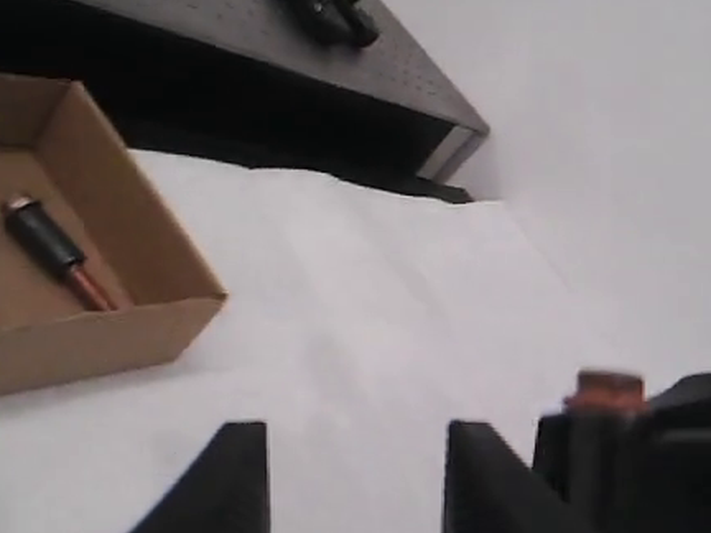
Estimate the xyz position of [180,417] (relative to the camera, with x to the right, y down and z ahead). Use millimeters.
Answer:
(-80, 69, 372)

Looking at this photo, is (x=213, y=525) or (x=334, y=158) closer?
(x=213, y=525)

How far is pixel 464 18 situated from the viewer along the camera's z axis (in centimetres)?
92.3

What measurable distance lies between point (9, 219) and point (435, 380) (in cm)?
28.7

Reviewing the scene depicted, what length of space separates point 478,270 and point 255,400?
1.163ft

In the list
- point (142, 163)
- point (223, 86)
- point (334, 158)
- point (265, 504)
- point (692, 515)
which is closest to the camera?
point (265, 504)

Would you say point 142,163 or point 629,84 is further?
point 629,84

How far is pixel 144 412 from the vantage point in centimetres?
35.9

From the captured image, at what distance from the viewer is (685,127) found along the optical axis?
763 mm

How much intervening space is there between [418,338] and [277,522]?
0.227 meters

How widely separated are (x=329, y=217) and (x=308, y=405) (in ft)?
0.676

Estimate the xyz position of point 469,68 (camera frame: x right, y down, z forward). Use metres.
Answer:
(0.129, -0.224, 0.919)

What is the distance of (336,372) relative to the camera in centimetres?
47.5

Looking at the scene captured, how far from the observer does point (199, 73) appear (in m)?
0.574

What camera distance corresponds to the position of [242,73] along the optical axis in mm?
599

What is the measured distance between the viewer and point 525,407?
23.61 inches

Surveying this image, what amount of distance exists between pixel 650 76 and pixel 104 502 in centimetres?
66.2

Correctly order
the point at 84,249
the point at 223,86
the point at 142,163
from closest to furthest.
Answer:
the point at 84,249, the point at 142,163, the point at 223,86

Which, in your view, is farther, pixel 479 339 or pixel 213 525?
pixel 479 339

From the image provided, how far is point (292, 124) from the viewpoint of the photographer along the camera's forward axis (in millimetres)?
677

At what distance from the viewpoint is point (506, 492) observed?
0.305 ft

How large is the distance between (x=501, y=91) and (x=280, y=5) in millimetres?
291

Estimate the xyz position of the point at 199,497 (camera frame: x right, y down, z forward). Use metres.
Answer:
(-0.018, 0.026, 0.092)
